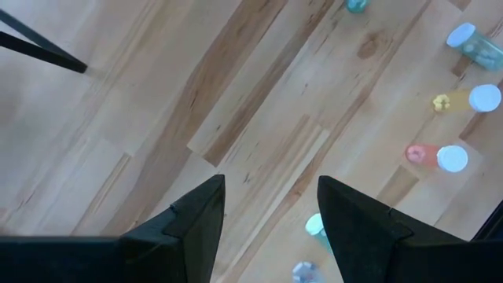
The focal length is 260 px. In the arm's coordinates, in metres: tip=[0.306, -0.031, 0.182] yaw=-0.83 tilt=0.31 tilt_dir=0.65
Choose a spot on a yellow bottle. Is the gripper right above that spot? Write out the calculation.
Yellow bottle: pixel (481, 98)
Spot straight below the gripper: (257, 153)
Gap right in the picture ≈ 0.217 m
Gap up in the picture ≈ 0.056 m
Picture right, in the arm's axes = (cos(yaw), sin(yaw)) = (cos(-0.83), sin(-0.83)) = (0.675, -0.738)
Picture up, in the arm's axes = (-sin(yaw), cos(yaw)) = (0.738, 0.675)
Move = gap right × picture right + gap up × picture up = 0.217 × (0.675, -0.738) + 0.056 × (0.738, 0.675) = (0.188, -0.122) m
New position = tip + move = (0.306, -0.031) + (0.188, -0.122) = (0.494, -0.153) m
Length of the move = √(0.188² + (-0.122)²) = 0.224 m
Lined up (within 0.02 m)? 0.224 ≥ 0.02, so no
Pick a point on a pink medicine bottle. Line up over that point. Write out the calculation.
Pink medicine bottle: pixel (446, 157)
Spot straight below the gripper: (257, 153)
Gap right in the picture ≈ 0.183 m
Gap up in the picture ≈ -0.001 m
Picture right, in the arm's axes = (cos(yaw), sin(yaw)) = (cos(-0.83), sin(-0.83)) = (0.675, -0.738)
Picture up, in the arm's axes = (-sin(yaw), cos(yaw)) = (0.738, 0.675)
Move = gap right × picture right + gap up × picture up = 0.183 × (0.675, -0.738) + (-0.001) × (0.738, 0.675) = (0.123, -0.136) m
New position = tip + move = (0.306, -0.031) + (0.123, -0.136) = (0.429, -0.167) m
Length of the move = √(0.123² + (-0.136)²) = 0.183 m
Lined up before the move (within 0.02 m)? 0.183 ≥ 0.02, so no
